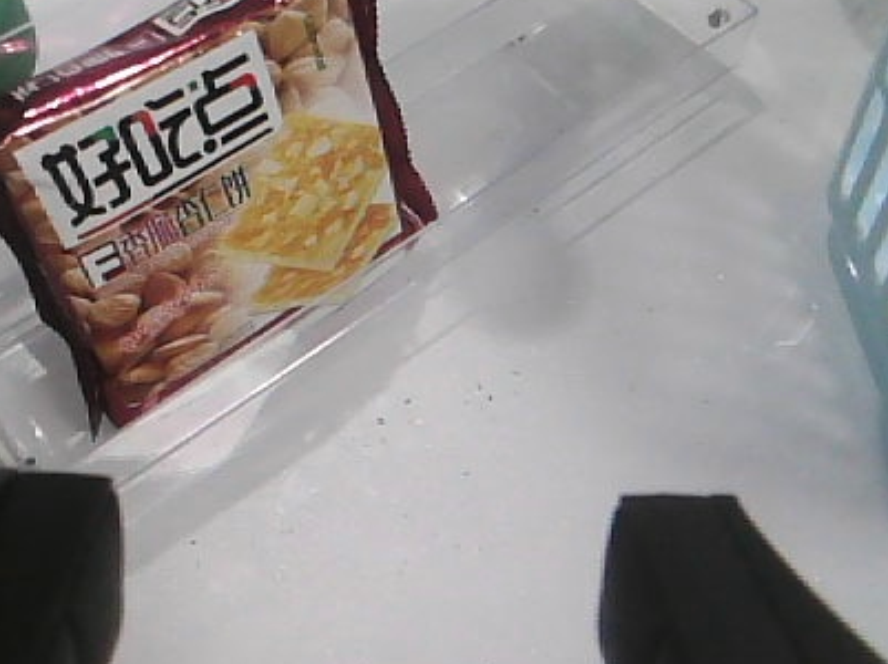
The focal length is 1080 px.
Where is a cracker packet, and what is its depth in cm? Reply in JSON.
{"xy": [198, 180], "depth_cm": 33.3}
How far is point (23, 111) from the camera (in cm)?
30.2
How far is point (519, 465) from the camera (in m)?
0.377
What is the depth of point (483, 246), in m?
0.430
